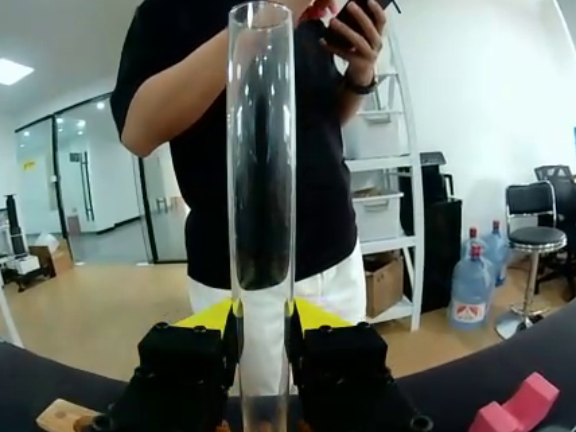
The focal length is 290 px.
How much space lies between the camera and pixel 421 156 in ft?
5.581

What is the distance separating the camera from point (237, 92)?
0.284ft

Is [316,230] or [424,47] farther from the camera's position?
[424,47]

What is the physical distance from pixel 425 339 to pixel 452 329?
20.1 centimetres

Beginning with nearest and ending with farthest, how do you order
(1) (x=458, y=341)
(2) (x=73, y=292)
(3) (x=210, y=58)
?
1. (3) (x=210, y=58)
2. (1) (x=458, y=341)
3. (2) (x=73, y=292)

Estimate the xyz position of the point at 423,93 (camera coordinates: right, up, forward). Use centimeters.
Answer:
(96.0, 83.8, 170.0)

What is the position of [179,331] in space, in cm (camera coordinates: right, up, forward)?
(-3.2, -3.6, 7.7)

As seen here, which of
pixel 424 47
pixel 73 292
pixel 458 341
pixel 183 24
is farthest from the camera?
pixel 73 292

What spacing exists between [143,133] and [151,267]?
10.489 ft

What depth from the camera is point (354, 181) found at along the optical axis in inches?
70.66

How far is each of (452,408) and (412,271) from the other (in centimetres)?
145.9

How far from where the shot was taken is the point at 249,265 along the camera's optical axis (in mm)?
93

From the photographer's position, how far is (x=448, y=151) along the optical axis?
1.732m

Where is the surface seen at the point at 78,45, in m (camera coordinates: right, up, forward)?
(-2.641, 2.139, 2.381)

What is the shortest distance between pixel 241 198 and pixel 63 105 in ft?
14.357

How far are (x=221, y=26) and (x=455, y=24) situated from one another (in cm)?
217.4

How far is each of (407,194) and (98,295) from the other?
9.211 feet

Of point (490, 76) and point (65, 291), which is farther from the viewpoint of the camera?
point (65, 291)

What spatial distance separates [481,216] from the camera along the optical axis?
177.6 centimetres

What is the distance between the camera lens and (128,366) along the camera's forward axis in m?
1.323

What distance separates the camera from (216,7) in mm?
386

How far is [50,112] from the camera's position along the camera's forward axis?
9.276 feet

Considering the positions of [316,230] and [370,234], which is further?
[370,234]
